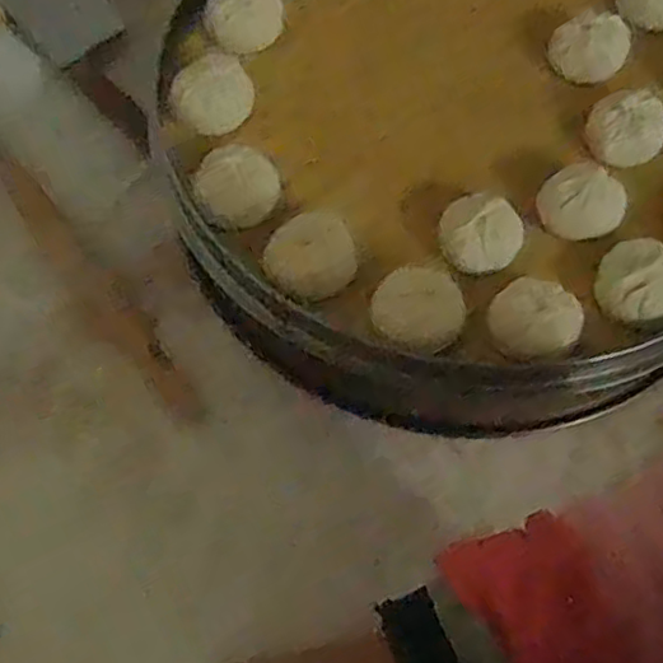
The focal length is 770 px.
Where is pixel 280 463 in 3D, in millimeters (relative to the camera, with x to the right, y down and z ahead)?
(-39, 102, 593)

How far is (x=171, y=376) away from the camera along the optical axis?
1.975 feet

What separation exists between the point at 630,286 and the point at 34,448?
0.435 metres

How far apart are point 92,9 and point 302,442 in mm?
495

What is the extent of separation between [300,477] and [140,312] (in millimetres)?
180

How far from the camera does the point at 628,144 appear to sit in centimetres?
58.7

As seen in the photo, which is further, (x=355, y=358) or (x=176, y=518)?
(x=176, y=518)

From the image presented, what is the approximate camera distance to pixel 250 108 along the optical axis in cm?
59.2

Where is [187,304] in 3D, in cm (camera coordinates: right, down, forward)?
(-11.3, -2.1, 61.4)

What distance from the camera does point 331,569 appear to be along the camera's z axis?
0.573 meters

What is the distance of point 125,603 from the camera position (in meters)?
0.553

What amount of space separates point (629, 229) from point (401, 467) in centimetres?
28.1

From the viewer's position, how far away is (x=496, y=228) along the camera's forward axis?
0.535m

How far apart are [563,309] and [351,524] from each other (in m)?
0.223

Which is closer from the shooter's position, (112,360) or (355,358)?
(355,358)

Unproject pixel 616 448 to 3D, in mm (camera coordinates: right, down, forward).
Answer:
(226, 93, 603)

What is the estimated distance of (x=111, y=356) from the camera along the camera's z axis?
1.955 ft

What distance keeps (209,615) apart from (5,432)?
0.198 m

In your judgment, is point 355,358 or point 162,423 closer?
point 355,358

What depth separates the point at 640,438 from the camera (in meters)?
0.602

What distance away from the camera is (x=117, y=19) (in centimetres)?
79.3
